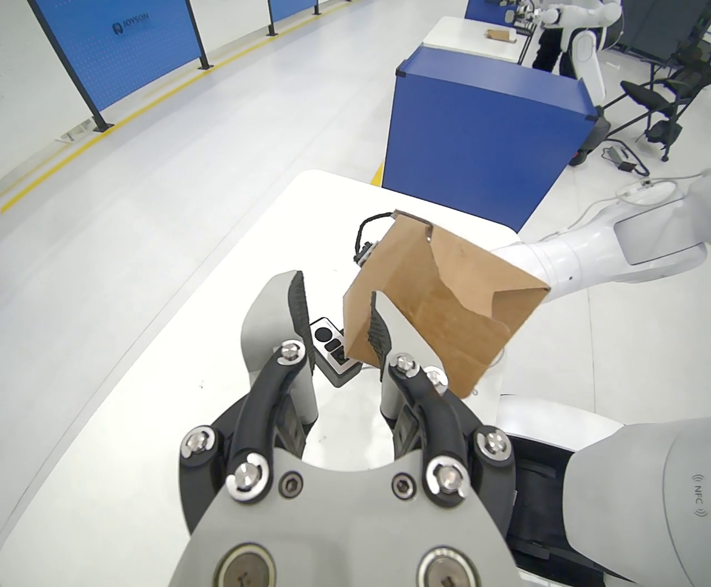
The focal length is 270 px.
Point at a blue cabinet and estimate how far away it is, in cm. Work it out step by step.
Location: (483, 145)
Edges: (391, 109), (567, 162)
Apparent size = √((567 - 391)² + (162 - 109)²) = 184 px
Actual size ≈ 61.3 cm
Distance = focal length × actual size / apparent size = 270 × 61.3 / 184 = 90.0 cm
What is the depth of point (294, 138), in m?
2.075
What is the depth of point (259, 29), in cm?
329.6
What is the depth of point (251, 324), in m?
0.100
